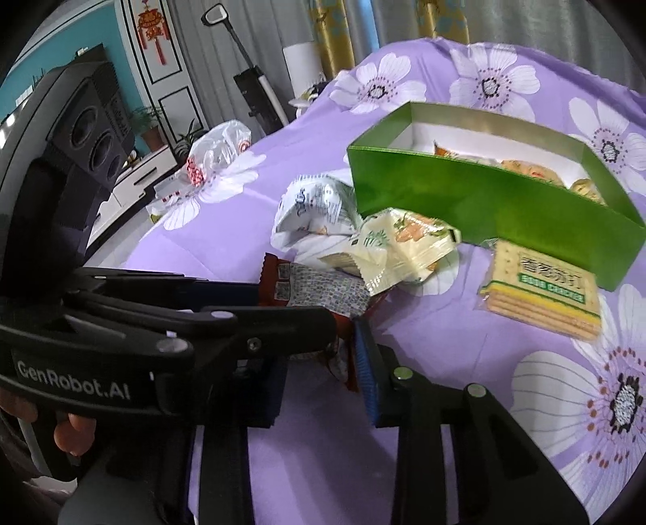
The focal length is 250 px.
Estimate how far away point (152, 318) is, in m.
0.053
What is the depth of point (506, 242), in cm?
14.9
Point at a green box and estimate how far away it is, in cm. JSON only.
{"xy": [485, 201], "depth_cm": 14.3}
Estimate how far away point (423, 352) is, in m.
0.127
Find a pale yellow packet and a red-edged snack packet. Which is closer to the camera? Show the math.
Pale yellow packet: at (411, 254), depth ≈ 16.1 cm
Red-edged snack packet: at (288, 283), depth ≈ 13.5 cm
Compare the depths: 13.5 < 16.1
Closer to the camera: red-edged snack packet
